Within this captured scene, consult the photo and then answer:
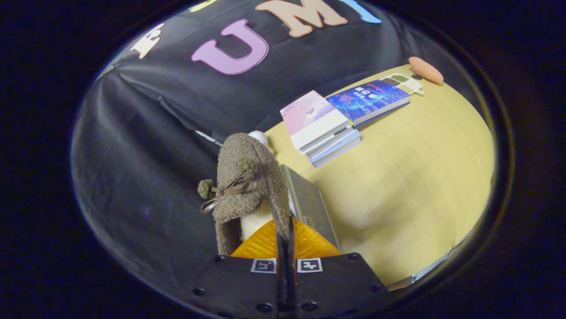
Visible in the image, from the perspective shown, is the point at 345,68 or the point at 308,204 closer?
the point at 308,204

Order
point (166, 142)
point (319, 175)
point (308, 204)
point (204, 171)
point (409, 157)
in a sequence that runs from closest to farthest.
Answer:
point (308, 204) < point (409, 157) < point (319, 175) < point (166, 142) < point (204, 171)

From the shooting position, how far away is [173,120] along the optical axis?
0.58 metres

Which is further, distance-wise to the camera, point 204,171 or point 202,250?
point 204,171

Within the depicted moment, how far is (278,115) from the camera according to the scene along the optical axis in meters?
0.79

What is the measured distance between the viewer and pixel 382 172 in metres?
0.31

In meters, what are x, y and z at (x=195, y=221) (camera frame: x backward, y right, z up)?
(-0.494, -0.396, -0.277)

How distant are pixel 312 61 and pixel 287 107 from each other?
0.35m

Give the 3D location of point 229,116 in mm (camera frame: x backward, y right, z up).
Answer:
(-725, -324, 314)

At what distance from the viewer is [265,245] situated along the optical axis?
92 millimetres

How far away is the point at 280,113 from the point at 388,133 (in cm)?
60.0

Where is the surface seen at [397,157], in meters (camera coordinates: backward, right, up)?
(-0.301, 0.291, 0.024)

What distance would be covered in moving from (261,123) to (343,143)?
572mm

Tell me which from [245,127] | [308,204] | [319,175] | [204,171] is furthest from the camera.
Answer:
[245,127]

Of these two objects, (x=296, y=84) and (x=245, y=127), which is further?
(x=245, y=127)

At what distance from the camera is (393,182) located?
0.938 feet

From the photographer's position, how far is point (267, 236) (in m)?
0.11

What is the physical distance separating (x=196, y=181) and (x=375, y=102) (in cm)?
82.6

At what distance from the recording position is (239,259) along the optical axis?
0.216 ft

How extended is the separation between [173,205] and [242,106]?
653 millimetres

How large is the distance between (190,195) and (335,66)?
1.00 meters

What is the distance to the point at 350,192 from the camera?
34.2 cm

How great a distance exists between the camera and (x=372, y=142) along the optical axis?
1.191 ft
